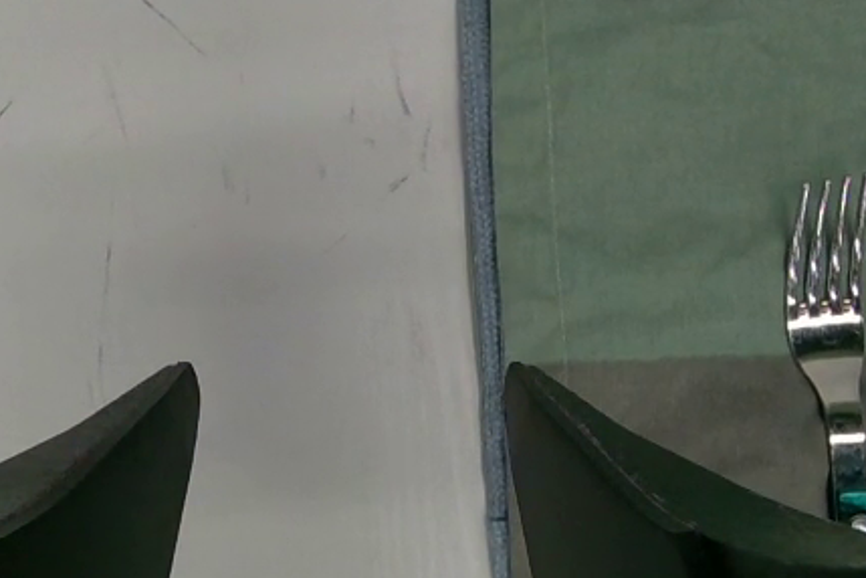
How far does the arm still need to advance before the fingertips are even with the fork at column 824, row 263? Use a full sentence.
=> The forward distance from the fingertips along the gripper's axis to the fork at column 824, row 263 is 8.9 cm.
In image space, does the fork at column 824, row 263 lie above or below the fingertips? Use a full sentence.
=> In the picture, the fork at column 824, row 263 is above the fingertips.
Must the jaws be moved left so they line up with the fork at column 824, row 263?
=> Nope.
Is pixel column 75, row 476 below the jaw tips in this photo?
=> Yep.
